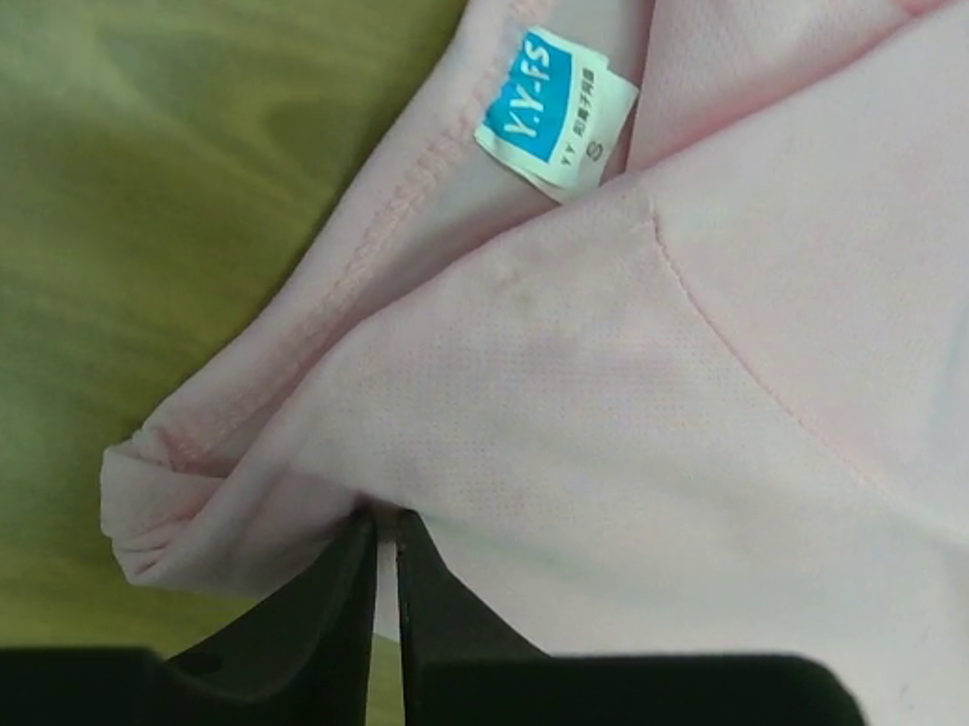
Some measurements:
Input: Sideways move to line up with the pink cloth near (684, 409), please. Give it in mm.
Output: right by 64 millimeters
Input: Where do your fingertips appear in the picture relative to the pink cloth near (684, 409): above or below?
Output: below
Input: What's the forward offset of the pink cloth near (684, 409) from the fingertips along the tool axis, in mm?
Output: 24 millimeters
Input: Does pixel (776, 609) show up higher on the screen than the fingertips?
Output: no
